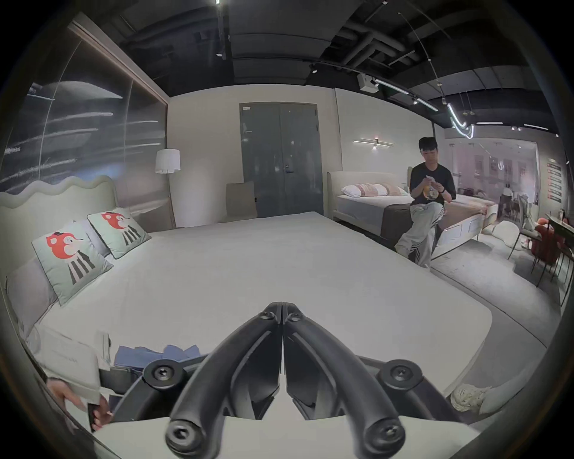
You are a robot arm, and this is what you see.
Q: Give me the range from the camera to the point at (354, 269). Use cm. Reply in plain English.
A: In this image, the depth of the point at (354, 269) is roughly 53.6 centimetres.
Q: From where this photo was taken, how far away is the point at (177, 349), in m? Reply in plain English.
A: Measured from the camera, the point at (177, 349) is 0.242 metres away.
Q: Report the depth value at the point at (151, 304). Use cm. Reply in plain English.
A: From the lens, the point at (151, 304) is about 37.5 centimetres away.
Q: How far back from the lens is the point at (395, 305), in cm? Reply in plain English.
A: The camera is separated from the point at (395, 305) by 34.7 centimetres.
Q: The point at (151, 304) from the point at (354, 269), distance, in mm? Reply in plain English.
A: The point at (354, 269) lies at a distance from the point at (151, 304) of about 665 millimetres.
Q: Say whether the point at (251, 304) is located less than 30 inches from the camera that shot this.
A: Yep
